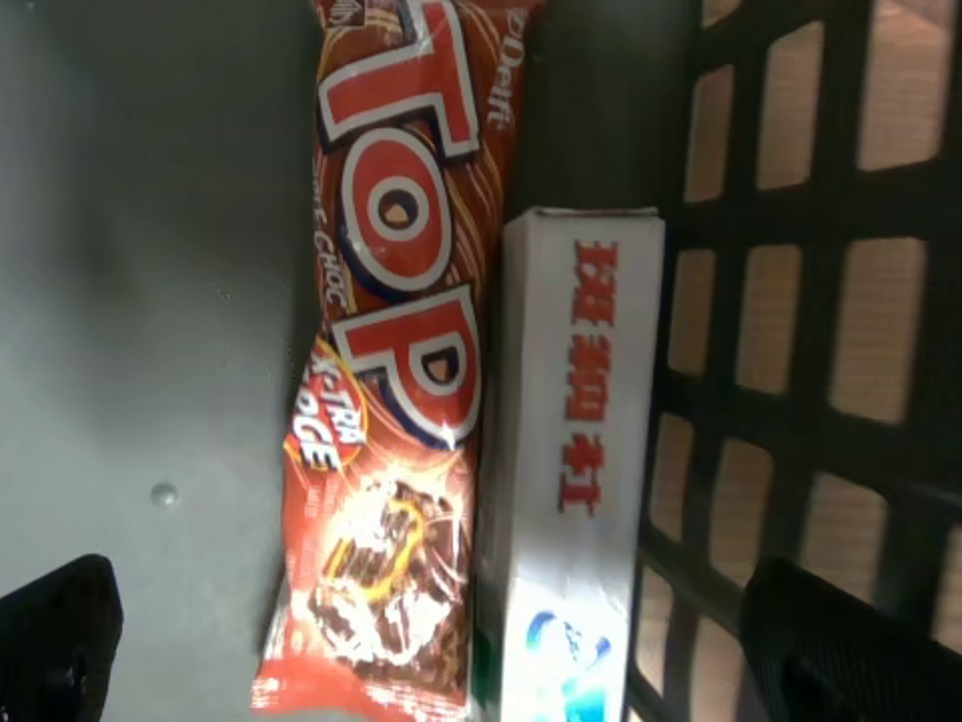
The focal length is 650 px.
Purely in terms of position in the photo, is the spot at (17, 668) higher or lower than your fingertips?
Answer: lower
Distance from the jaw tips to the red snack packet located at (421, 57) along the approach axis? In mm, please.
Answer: 79 mm
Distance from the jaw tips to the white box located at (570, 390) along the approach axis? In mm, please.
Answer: 30 mm
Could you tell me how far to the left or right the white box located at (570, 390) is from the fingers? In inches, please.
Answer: right 1 in
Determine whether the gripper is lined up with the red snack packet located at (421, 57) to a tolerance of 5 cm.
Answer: no
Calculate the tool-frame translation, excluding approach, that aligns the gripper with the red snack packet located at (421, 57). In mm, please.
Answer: left 1 mm; up 70 mm
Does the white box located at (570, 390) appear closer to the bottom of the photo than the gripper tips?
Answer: no
